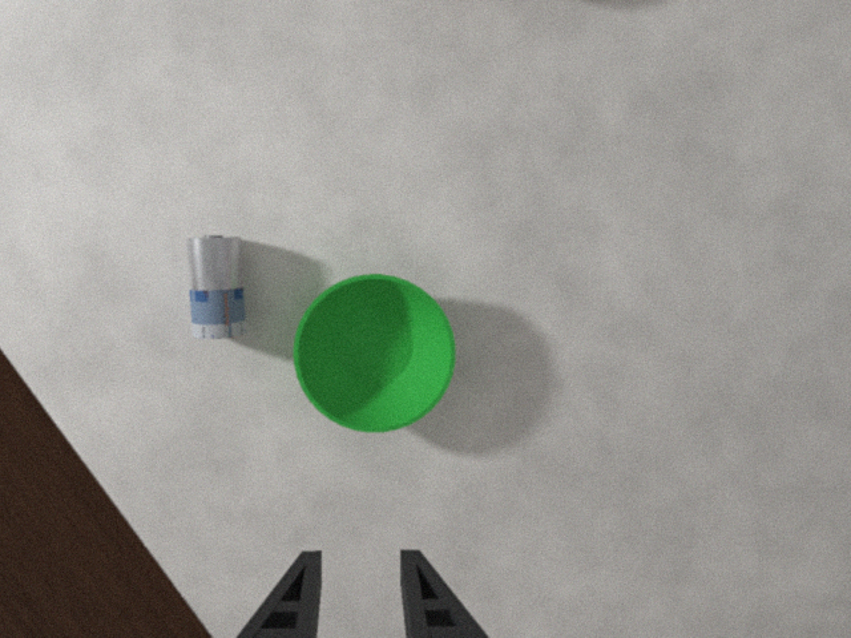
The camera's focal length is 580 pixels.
Q: in the gripper's own frame, how should the end effector translate to align with the battery at pixel column 216, row 286? In centimetres, please.
8.5 centimetres to the left and 3.1 centimetres up.

Quick one: lateral offset from the jaws to the bowl at pixel column 374, row 352? In centimetres, please.
1.0 centimetres to the right.

Operator question: is the point at column 305, row 473 on the right of the gripper?
Nope.

Measure how far the point at column 382, row 45 sits above or below the gripper's centerline in the wrist view. In centimetres, please.
17.5 centimetres up.

Along the approach direction, how far is the battery at pixel column 216, row 286 past the fingertips? In centimetres, please.
23.5 centimetres.

Does the end effector have to travel left to line up with the point at column 382, row 45?
Nope.

Forward gap along the gripper's axis between gripper tips and the point at column 305, row 473? In centimetres, please.
26.4 centimetres.

How far left or right of the fingertips is the point at column 338, row 407? In centimetres, please.
1.3 centimetres to the left.

